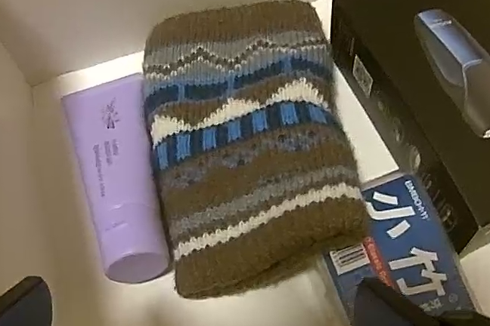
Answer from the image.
To make the centring error on the small blue box at pixel (416,259) worse, should the camera be rotated right or left?
Left
If you stood facing the lens, would the purple tube be on your right compared to the knitted pouch?
Yes
If a grasp were aimed at the exact centre of this view, on which side of the purple tube would the gripper close, left or right?
Right
Which side edge, left or right, could the black shaver box at pixel (460,93) reach with the shorter sideways trip?
Right
A crop window starts centred on the image; to bring it closer to the small blue box at pixel (416,259), should it slide right or left?
Right
